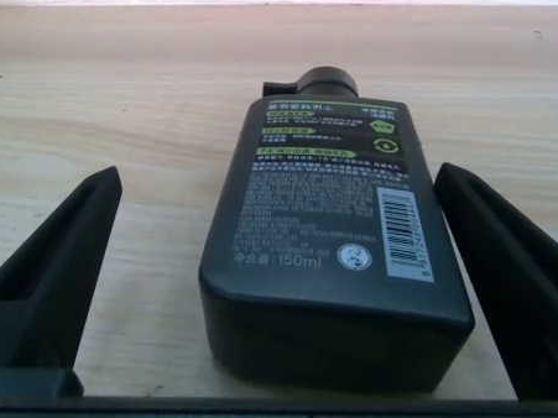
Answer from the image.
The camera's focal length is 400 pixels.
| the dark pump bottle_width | 6.1 centimeters. |
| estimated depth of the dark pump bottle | 8.8 centimeters. |
